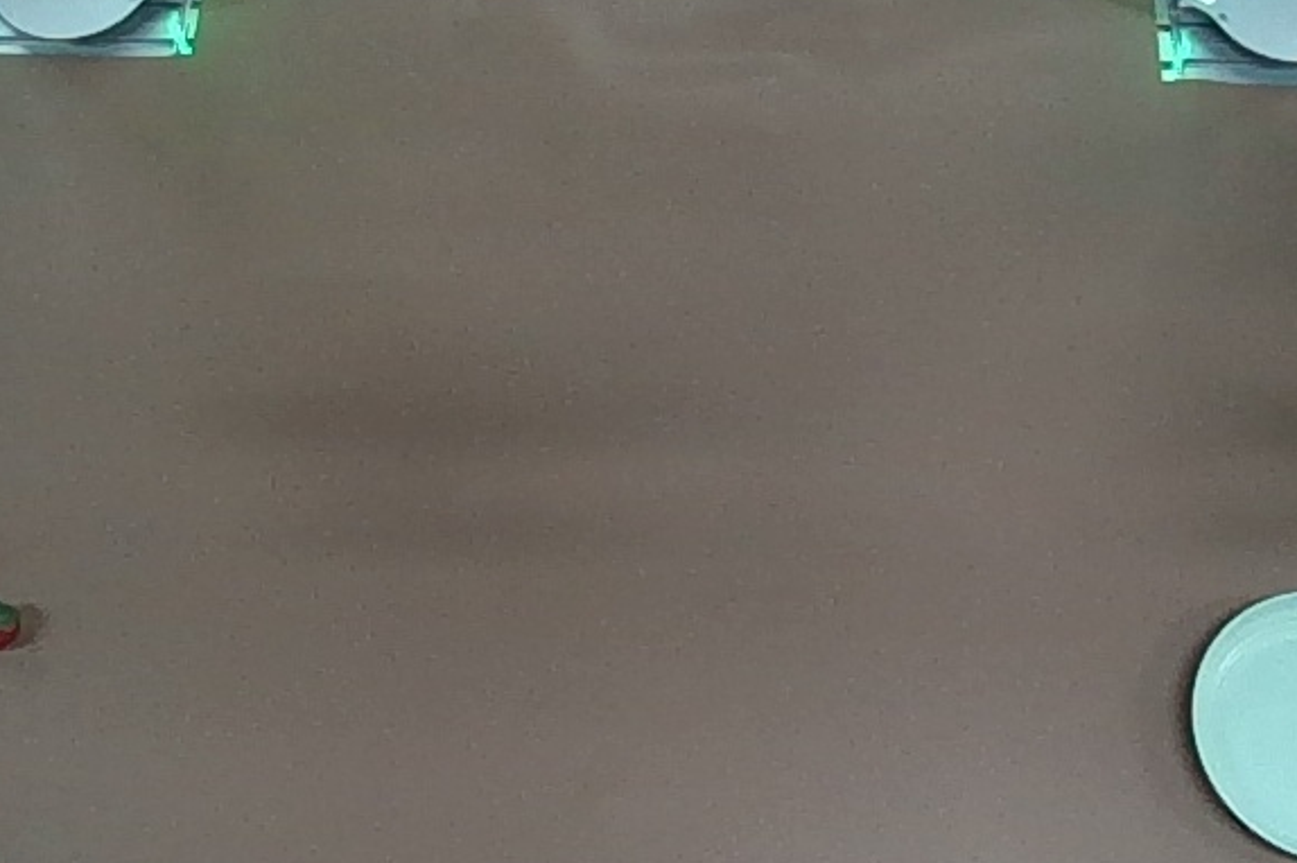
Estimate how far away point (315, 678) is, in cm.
108.2
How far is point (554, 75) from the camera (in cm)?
123.3
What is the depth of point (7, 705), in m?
1.072
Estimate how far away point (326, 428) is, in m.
1.145
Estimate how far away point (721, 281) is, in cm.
118.7
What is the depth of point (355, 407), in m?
1.150
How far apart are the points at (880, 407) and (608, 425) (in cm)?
21.2
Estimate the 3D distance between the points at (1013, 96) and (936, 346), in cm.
24.3
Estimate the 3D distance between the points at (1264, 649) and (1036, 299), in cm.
32.7
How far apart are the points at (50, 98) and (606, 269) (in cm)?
49.8
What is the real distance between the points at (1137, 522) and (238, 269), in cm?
73.6
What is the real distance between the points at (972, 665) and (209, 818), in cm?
56.1
